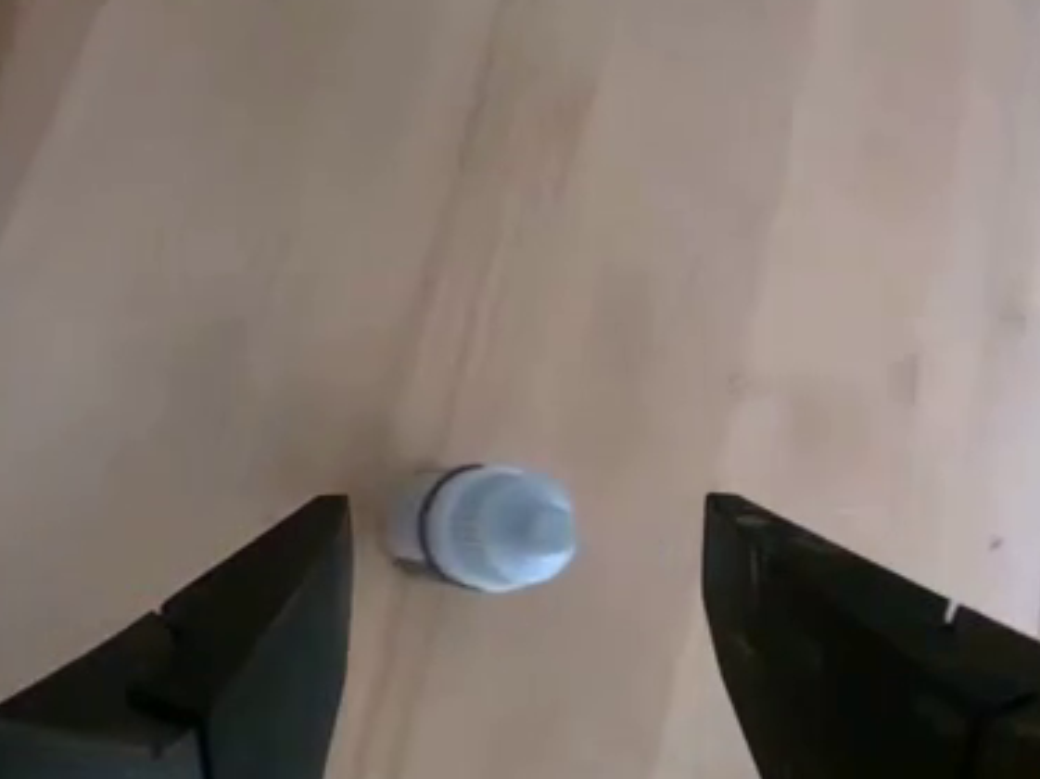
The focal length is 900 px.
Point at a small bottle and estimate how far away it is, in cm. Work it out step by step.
Location: (482, 527)
Edges: (482, 466), (482, 591)
Size in pixels = 591 - 466 = 125 px
Real size: about 1.7 cm
Distance from the camera = focal length * real size / size in pixels = 900 * 1.7 / 125 = 12.2 cm
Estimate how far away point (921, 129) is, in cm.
20.9
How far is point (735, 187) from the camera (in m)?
0.19
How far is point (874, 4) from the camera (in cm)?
20.9
